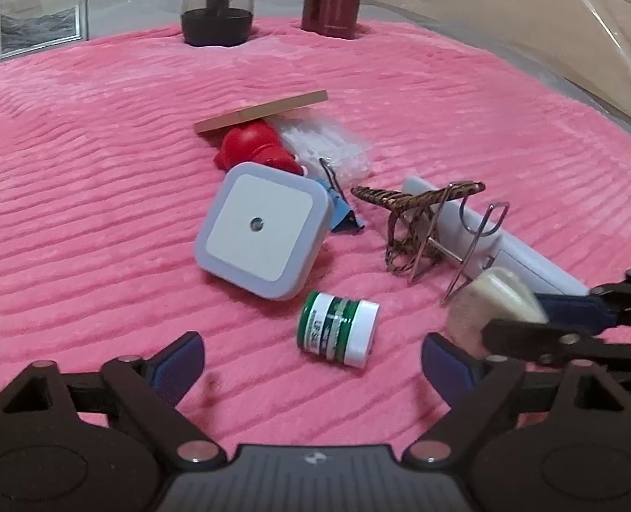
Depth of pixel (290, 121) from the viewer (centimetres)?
The depth is 30.6 centimetres.

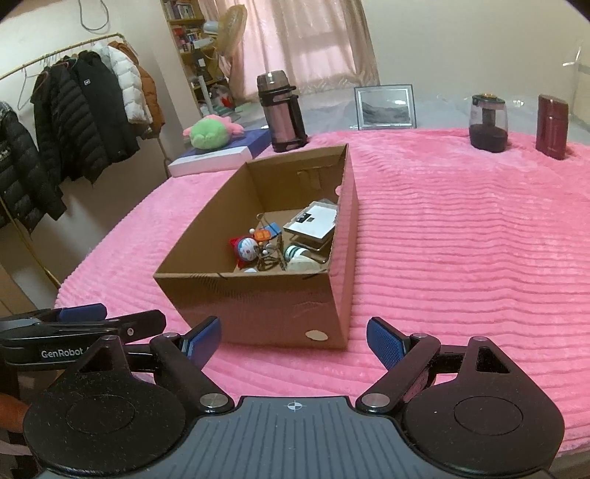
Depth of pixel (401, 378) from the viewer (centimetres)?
The depth is 6.5 centimetres.

